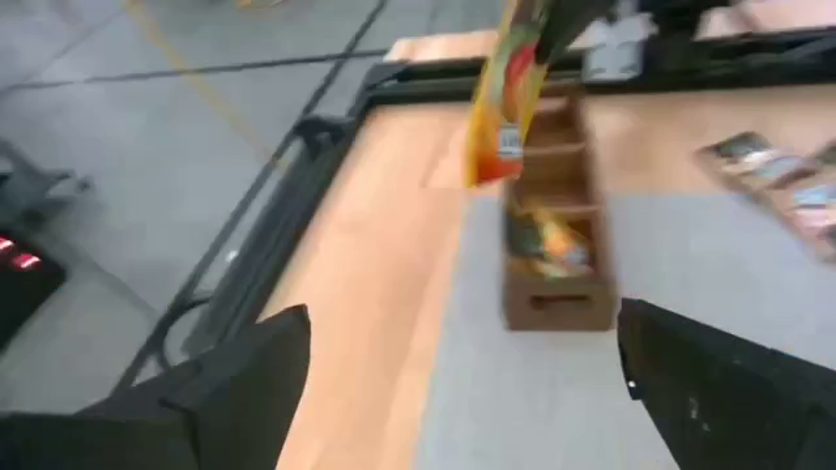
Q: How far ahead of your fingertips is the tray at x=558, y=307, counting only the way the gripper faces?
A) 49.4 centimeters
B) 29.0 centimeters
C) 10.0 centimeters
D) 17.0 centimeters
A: D) 17.0 centimeters
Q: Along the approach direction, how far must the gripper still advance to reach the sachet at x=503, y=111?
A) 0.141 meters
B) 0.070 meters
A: B) 0.070 meters
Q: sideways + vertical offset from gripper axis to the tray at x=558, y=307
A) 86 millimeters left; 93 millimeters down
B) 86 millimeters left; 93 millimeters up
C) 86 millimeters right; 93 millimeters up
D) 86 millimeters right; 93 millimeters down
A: D) 86 millimeters right; 93 millimeters down
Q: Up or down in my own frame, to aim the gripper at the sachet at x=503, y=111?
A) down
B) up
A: B) up
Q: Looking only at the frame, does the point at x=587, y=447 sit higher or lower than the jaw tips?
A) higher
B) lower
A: B) lower
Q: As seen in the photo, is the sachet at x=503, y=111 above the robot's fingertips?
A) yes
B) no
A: A) yes
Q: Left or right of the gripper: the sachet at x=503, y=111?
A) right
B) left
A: A) right
